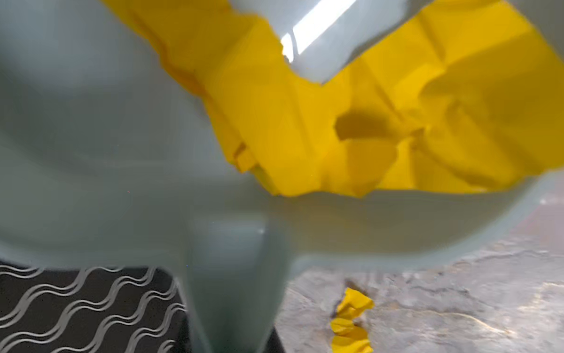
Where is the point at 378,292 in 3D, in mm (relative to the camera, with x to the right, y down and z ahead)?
(101, 118, 380)

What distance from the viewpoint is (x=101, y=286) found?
1.522 ft

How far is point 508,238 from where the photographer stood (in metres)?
0.322

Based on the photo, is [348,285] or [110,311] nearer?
[348,285]

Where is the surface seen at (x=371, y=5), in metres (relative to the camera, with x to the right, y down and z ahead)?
(0.024, -0.045, 0.090)

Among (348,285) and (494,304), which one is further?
(348,285)

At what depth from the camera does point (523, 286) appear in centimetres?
32.4

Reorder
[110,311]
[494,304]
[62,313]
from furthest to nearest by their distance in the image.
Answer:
[110,311]
[62,313]
[494,304]

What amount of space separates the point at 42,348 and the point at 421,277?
0.462 meters

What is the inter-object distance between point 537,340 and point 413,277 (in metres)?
0.100

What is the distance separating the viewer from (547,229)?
310 millimetres

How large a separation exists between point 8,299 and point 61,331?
0.259 feet

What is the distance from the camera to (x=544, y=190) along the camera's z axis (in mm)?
79

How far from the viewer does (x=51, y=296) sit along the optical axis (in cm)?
40.0

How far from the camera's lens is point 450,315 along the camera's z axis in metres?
0.353

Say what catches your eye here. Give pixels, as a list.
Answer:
- pale blue dustpan (7, 84)

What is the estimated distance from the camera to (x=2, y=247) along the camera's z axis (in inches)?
2.42

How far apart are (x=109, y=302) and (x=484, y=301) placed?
0.479 meters
